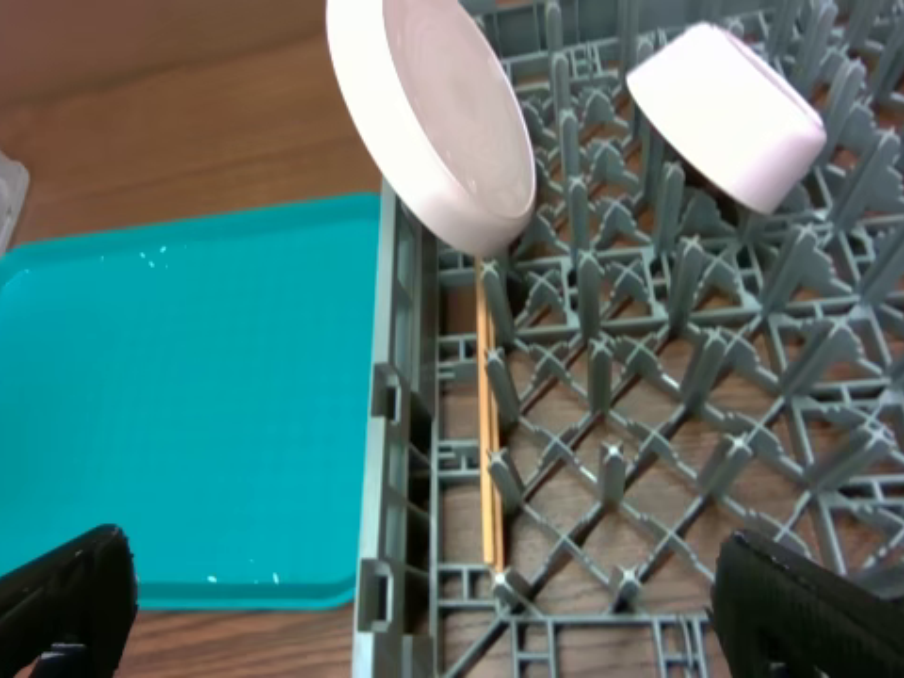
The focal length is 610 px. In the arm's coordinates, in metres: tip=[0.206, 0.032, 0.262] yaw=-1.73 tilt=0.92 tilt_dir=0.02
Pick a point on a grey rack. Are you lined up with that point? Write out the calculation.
Grey rack: pixel (677, 302)
Going straight down, the gripper lands at: (536, 624)
Error right in the picture ≈ 0.096 m
Error up in the picture ≈ 0.169 m
Picture right, in the arm's axes = (cos(yaw), sin(yaw)) = (cos(-1.73), sin(-1.73)) = (-0.159, -0.987)
Picture up, in the arm's axes = (-sin(yaw), cos(yaw)) = (0.987, -0.159)
Move = error right · picture right + error up · picture up = 0.096 · (-0.159, -0.987) + 0.169 · (0.987, -0.159) = (0.152, -0.122) m
Target = tip + move = (0.206, 0.032) + (0.152, -0.122) = (0.358, -0.090) m
Length of the move = √(0.152² + (-0.122)²) = 0.195 m
Lined up (within 0.02 m)? 0.195 ≥ 0.02, so no
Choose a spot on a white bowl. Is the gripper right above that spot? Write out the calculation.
White bowl: pixel (739, 123)
Going straight down, the gripper lands at: (536, 624)
Error right in the picture ≈ 0.129 m
Error up in the picture ≈ 0.234 m
Picture right, in the arm's axes = (cos(yaw), sin(yaw)) = (cos(-1.73), sin(-1.73)) = (-0.159, -0.987)
Picture up, in the arm's axes = (-sin(yaw), cos(yaw)) = (0.987, -0.159)
Move = error right · picture right + error up · picture up = 0.129 · (-0.159, -0.987) + 0.234 · (0.987, -0.159) = (0.210, -0.165) m
Target = tip + move = (0.206, 0.032) + (0.210, -0.165) = (0.416, -0.133) m
Length of the move = √(0.210² + (-0.165)²) = 0.267 m
Lined up (within 0.02 m)? 0.267 ≥ 0.02, so no
